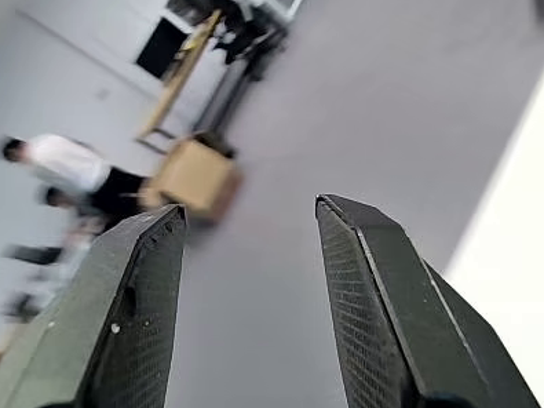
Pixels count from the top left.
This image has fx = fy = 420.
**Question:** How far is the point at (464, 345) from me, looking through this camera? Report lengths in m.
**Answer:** roughly 0.061 m

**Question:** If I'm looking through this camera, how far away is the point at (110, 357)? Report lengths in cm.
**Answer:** roughly 5.7 cm

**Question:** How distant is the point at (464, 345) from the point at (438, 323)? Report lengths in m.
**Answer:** roughly 0.004 m

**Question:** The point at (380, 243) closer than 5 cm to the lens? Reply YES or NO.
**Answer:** NO

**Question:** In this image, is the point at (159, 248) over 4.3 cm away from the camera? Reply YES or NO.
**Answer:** YES

